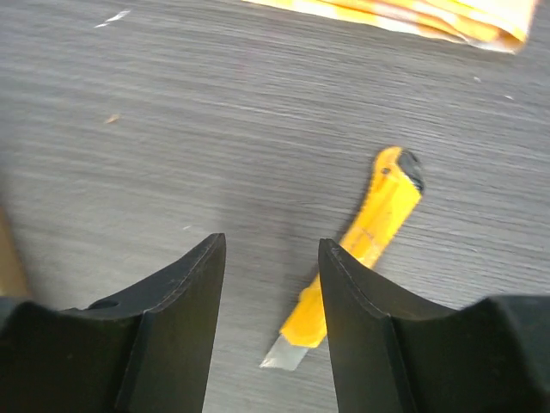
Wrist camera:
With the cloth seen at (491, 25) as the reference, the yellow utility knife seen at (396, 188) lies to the left in the picture.
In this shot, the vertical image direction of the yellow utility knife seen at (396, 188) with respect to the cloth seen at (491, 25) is down.
